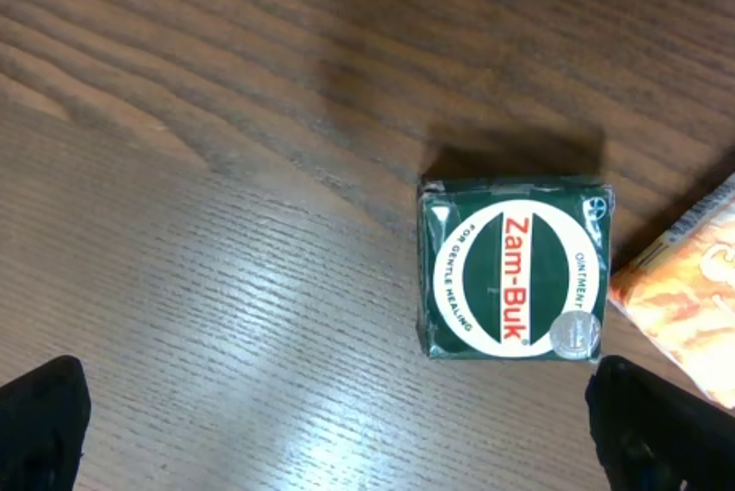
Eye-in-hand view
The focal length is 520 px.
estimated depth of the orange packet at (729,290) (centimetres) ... 16.6
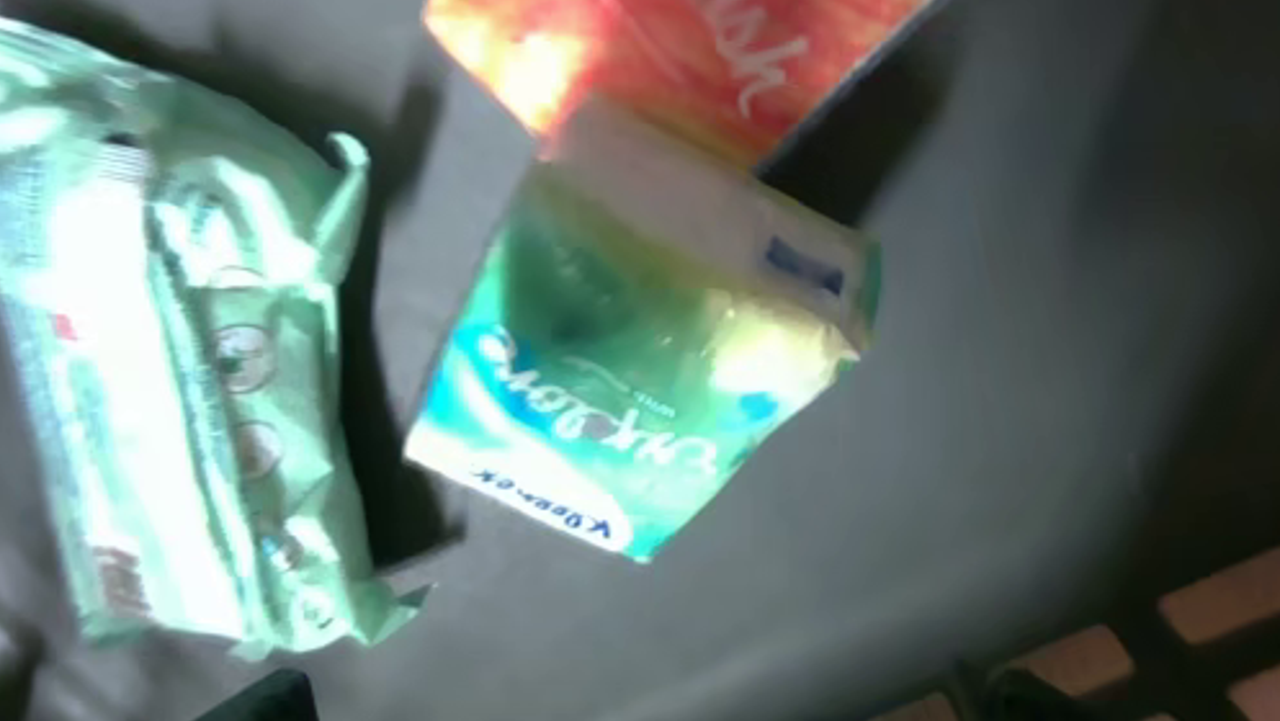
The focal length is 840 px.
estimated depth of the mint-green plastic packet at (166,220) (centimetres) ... 12.7
